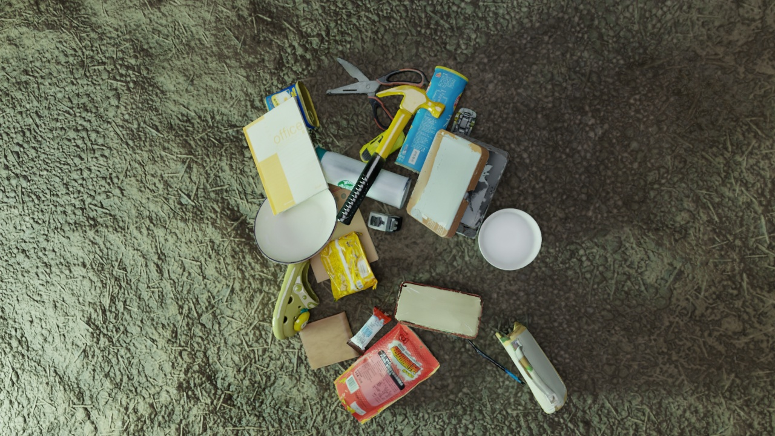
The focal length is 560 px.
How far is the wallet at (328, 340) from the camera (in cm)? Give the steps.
Edges: (304, 349), (352, 333)
Actual size parallel to the image plane: about 10.8 cm
Size in the image = sqrt((352 - 304)^2 + (349 - 333)^2) = 51 px
Distance from the camera = focal length * actual size / size in the image = 560 * 10.8 / 51 = 118.6 cm
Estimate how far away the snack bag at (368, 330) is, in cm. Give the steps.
Edges: (383, 312), (354, 350)
Actual size parallel to the image plane: about 10.1 cm
Size in the image = sqrt((383 - 354)^2 + (350 - 312)^2) = 48 px
Distance from the camera = focal length * actual size / size in the image = 560 * 10.1 / 48 = 117.8 cm
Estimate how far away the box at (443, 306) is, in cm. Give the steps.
Edges: (396, 301), (480, 318)
Actual size parallel to the image plane: about 17.0 cm
Size in the image = sqrt((480 - 396)^2 + (318 - 301)^2) = 86 px
Distance from the camera = focal length * actual size / size in the image = 560 * 17.0 / 86 = 110.7 cm
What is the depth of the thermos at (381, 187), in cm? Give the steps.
Edges: (318, 159), (409, 191)
Actual size parallel to the image plane: about 19.7 cm
Size in the image = sqrt((409 - 318)^2 + (191 - 159)^2) = 96 px
Distance from the camera = focal length * actual size / size in the image = 560 * 19.7 / 96 = 114.9 cm
